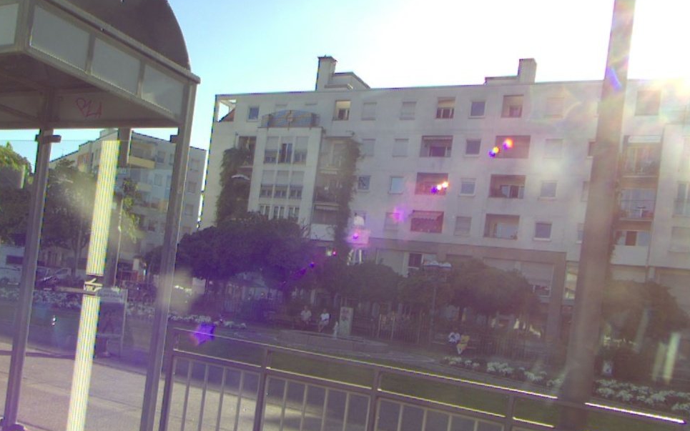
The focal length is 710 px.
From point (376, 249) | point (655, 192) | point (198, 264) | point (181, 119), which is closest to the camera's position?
point (181, 119)

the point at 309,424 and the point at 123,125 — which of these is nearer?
the point at 123,125

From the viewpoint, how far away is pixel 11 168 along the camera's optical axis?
46079 millimetres

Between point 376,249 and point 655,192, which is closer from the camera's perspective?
point 655,192

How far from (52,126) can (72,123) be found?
14 centimetres

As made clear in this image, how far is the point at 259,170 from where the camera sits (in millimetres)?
61144

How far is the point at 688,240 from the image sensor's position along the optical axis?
4742 cm

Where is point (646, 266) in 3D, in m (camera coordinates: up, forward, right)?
(-3.31, 48.25, 19.26)

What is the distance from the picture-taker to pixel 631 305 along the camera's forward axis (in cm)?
3003

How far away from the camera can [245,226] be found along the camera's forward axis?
36365 millimetres

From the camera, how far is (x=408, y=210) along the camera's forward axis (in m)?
55.9

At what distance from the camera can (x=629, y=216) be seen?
51.2m

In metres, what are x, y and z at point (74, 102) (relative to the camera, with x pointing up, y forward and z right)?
(0.80, 5.08, -1.98)

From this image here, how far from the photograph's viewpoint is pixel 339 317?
42.2m

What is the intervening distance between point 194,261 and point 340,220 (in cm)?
1559

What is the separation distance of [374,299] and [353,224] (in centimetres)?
1051

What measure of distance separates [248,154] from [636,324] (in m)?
38.6

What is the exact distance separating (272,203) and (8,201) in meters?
22.2

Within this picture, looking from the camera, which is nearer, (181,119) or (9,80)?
(181,119)

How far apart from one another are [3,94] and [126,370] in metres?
6.96

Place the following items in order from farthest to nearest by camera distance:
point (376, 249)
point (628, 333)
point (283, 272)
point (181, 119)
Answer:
point (376, 249), point (283, 272), point (628, 333), point (181, 119)

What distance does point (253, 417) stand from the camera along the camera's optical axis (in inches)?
330

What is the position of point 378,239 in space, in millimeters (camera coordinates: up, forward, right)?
(-1871, 56574, 2537)
